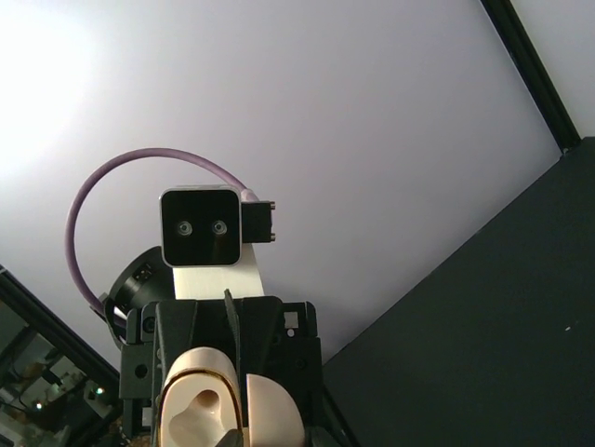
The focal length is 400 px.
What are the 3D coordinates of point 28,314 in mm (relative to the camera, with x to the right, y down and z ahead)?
(-470, 159, 663)

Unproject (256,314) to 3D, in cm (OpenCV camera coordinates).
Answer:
(-2.0, 4.3, 18.8)

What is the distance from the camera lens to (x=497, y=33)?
800 millimetres

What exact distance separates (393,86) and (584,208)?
37.6 cm

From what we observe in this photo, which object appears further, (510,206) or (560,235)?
(510,206)

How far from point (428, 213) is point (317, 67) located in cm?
35.7

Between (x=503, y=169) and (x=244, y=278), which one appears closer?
(x=244, y=278)

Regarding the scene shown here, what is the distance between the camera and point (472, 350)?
601 mm

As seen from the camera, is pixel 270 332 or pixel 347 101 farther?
pixel 347 101

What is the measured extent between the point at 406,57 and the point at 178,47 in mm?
412

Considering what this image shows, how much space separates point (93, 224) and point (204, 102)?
285 millimetres

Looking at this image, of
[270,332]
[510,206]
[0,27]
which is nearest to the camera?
[270,332]

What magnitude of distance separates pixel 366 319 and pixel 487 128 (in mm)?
450

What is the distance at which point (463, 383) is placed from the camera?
1.863 ft

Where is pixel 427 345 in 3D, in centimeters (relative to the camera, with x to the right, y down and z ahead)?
(20.6, 19.6, 65.9)

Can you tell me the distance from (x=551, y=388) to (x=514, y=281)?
0.20 m

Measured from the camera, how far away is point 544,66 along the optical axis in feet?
2.69

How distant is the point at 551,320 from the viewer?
1.842 feet

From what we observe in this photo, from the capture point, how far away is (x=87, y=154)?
646mm

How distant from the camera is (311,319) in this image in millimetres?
215

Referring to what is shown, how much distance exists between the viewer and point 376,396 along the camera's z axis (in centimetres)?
64.1

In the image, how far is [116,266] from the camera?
696 mm

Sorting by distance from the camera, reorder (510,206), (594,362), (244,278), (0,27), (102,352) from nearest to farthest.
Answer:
(244,278) < (594,362) < (0,27) < (102,352) < (510,206)
